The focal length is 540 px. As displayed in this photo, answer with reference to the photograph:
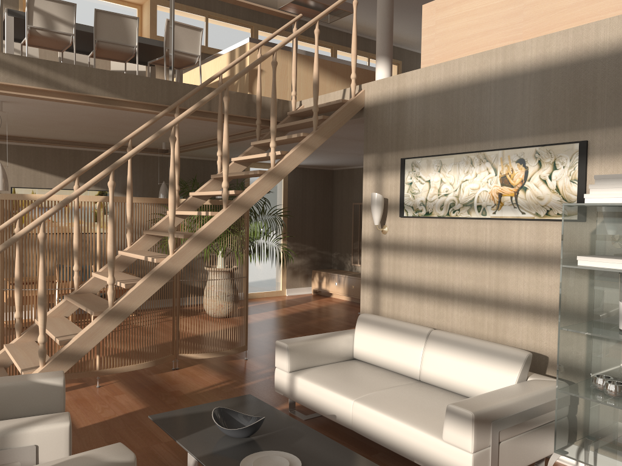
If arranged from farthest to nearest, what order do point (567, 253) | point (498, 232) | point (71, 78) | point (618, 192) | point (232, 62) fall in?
point (232, 62)
point (71, 78)
point (498, 232)
point (567, 253)
point (618, 192)

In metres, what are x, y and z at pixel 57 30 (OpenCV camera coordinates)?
(-2.41, -1.93, 5.12)

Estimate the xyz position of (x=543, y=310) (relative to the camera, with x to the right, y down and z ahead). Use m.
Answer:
(1.50, 0.51, 3.49)

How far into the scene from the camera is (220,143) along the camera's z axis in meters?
5.04

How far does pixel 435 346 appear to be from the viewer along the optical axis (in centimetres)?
361

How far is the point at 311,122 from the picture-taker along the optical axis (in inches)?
191

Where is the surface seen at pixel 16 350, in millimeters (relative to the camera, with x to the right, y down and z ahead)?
(-2111, 843, 3865)

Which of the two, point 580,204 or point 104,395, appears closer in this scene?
point 580,204

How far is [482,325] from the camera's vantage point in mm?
3860

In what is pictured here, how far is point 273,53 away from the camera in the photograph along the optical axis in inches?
168

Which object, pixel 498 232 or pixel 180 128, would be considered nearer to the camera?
pixel 498 232

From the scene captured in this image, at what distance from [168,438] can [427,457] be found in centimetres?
176

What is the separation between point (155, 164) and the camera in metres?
8.36

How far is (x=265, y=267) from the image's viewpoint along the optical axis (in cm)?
965

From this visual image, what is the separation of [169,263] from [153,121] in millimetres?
1498

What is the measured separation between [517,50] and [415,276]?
72.3 inches

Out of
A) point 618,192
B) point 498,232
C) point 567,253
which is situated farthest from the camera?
point 498,232

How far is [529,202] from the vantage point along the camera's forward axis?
11.6 feet

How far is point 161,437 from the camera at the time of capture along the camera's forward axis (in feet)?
11.9

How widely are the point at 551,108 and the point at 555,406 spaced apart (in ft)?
6.02

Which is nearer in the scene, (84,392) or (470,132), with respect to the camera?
(470,132)

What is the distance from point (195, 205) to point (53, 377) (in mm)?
2195

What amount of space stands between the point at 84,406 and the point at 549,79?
4.08 meters
